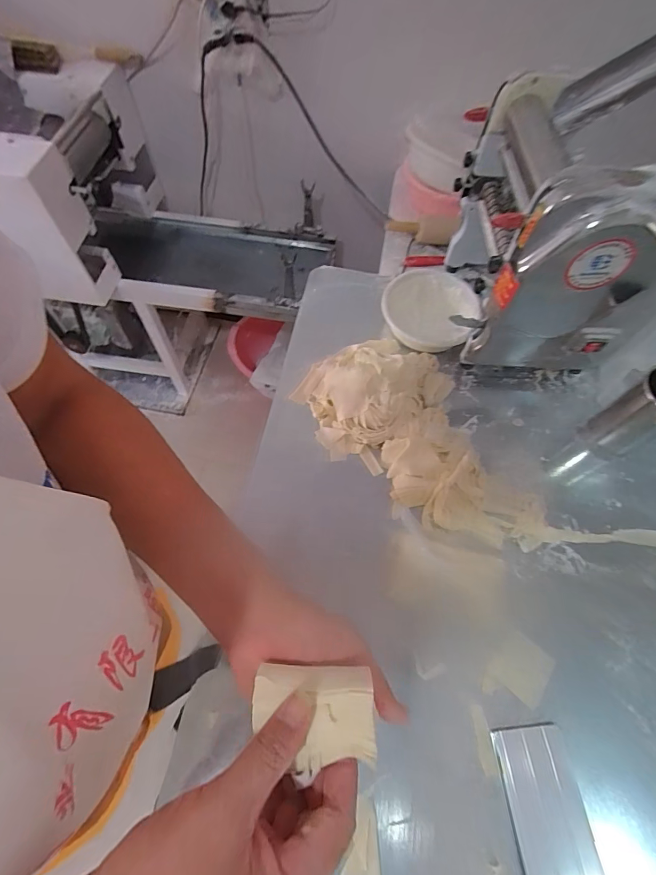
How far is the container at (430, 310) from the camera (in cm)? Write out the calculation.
Endpoints: (381, 309), (481, 309)
Physical span ≈ 20.2 cm
Span in the image = 481 - 381 = 100 px
Focal length ≈ 400 px
Depth = focal length · physical span / span in the image = 400 · 20.2 / 100 = 80.8 cm
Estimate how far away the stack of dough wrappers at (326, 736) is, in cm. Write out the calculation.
Endpoints: (251, 724), (375, 724)
Physical span ≈ 7.8 cm
Span in the image = 375 - 251 = 124 px
Depth = focal length · physical span / span in the image = 400 · 7.8 / 124 = 25.2 cm
